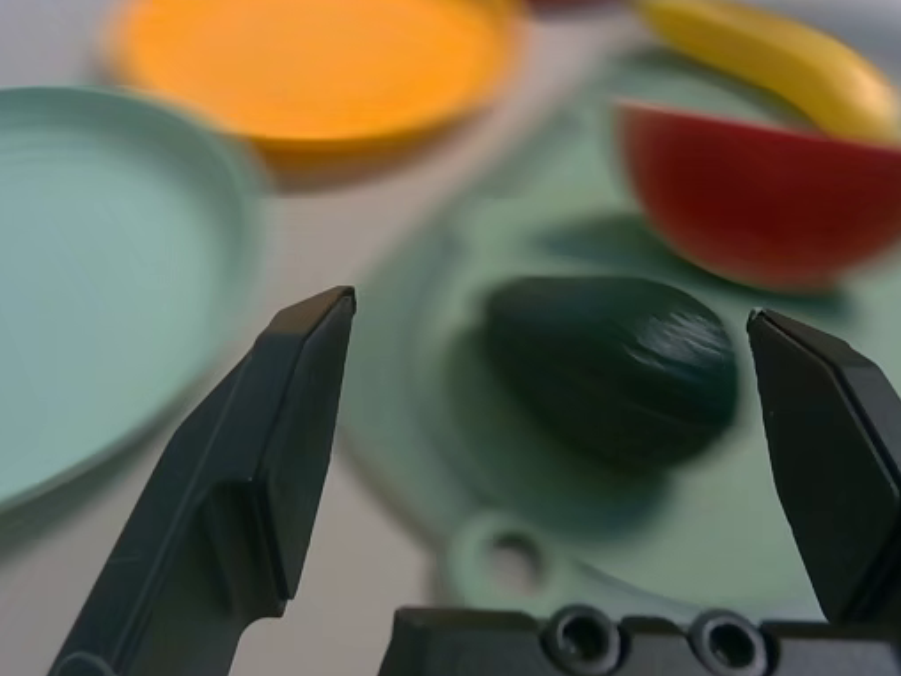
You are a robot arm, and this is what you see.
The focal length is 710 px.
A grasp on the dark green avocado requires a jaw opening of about seven centimetres.
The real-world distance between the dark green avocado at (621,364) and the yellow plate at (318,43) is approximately twenty-eight centimetres.
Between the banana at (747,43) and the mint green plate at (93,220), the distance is thirty-three centimetres.
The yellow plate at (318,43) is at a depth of thirty-eight centimetres.
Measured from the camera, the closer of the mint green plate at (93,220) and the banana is the mint green plate.
